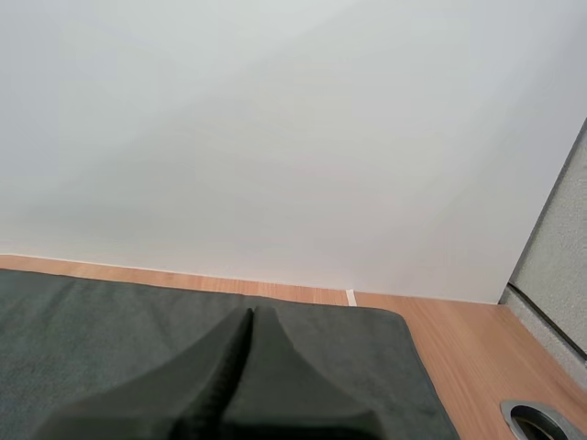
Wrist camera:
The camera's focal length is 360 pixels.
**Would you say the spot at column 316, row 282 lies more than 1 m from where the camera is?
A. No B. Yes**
A

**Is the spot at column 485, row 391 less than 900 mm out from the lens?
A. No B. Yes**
B

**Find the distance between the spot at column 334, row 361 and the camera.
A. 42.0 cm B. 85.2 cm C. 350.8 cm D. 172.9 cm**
A

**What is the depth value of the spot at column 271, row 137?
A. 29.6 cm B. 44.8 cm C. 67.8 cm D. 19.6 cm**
B

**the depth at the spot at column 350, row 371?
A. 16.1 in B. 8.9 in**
A

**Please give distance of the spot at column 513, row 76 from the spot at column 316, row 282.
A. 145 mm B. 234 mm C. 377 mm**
C

